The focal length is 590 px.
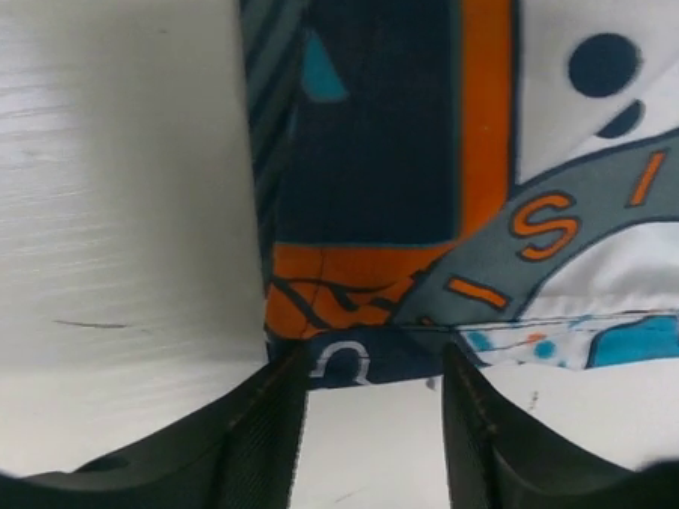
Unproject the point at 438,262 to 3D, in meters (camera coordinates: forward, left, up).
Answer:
(0.127, -0.022, -0.002)

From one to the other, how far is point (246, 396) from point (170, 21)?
0.204ft

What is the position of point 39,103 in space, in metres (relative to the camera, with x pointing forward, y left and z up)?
(0.096, 0.045, 0.023)

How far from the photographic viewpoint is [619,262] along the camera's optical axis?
5.45 inches

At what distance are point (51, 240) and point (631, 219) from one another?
120 millimetres

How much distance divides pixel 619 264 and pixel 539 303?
2.1 cm

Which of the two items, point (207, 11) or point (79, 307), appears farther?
point (79, 307)

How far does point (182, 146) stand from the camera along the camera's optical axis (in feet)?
0.348

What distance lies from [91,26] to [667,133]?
0.105 metres

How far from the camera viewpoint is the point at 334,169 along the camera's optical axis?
0.106 meters

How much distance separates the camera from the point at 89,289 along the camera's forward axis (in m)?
0.122

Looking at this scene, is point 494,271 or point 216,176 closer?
point 216,176

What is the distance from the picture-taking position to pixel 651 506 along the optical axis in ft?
0.105

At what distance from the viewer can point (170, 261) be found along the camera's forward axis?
0.400 ft

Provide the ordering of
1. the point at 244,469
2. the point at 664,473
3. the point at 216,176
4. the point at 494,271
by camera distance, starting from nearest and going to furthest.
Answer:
the point at 664,473 < the point at 244,469 < the point at 216,176 < the point at 494,271

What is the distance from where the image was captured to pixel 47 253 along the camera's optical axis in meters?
0.114

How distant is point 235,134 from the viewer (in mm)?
107

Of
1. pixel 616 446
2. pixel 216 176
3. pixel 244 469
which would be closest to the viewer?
pixel 244 469

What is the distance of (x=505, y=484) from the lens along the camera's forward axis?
6.3 cm

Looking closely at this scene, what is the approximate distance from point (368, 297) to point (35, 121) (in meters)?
0.069

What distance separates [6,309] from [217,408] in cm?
5.0

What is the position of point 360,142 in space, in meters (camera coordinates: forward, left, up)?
(0.103, -0.004, 0.019)

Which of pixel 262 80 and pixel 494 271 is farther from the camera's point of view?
pixel 494 271
